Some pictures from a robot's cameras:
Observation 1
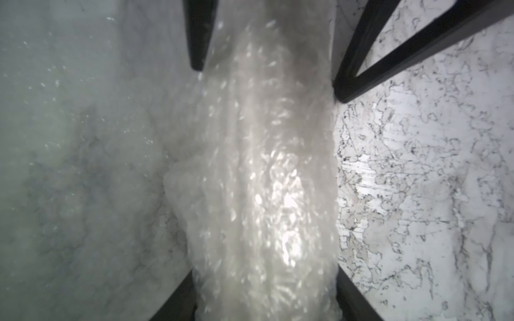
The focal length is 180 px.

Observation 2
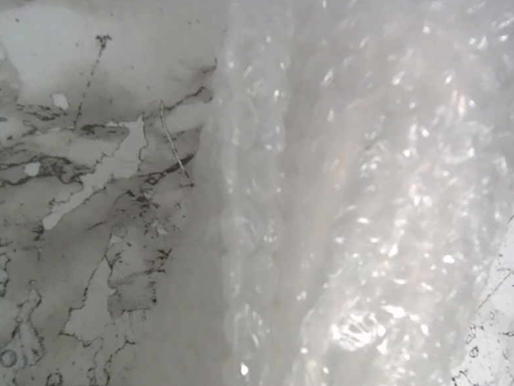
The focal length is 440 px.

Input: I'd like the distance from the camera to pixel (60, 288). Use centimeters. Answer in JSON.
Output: {"result_cm": 14.2}
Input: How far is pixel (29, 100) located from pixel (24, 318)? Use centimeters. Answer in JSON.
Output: {"result_cm": 6.5}
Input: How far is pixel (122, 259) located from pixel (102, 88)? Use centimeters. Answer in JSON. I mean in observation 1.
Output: {"result_cm": 11.3}
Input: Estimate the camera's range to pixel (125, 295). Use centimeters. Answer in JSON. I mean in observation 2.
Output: {"result_cm": 14.8}
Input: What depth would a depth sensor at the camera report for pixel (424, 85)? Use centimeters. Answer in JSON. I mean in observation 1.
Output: {"result_cm": 12.4}
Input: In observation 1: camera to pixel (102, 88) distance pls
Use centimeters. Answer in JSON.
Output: {"result_cm": 12.2}
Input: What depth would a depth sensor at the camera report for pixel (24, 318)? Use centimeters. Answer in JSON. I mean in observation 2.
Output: {"result_cm": 13.8}
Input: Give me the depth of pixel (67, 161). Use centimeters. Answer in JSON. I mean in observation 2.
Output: {"result_cm": 14.9}
